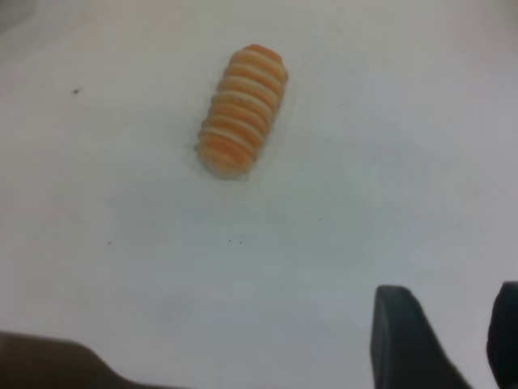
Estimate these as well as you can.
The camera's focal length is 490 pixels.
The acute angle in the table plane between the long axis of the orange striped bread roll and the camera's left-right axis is 71 degrees.
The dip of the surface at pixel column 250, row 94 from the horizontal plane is 9 degrees.
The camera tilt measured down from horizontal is 64 degrees.
